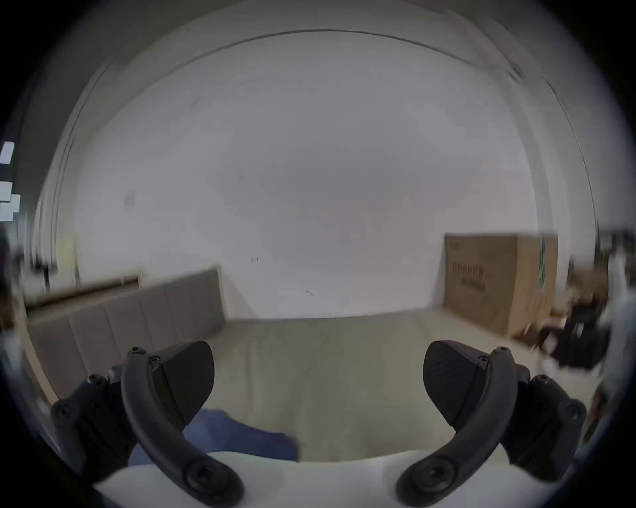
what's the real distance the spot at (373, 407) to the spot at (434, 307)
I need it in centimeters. 90.2 cm.
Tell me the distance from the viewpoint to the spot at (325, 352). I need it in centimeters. 73.9 cm.
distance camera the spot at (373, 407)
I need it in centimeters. 39.8 cm.
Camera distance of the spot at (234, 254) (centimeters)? 113.2 cm.
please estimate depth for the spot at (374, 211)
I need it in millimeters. 1084 mm.
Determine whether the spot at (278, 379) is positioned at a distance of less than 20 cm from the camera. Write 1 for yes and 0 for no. 0
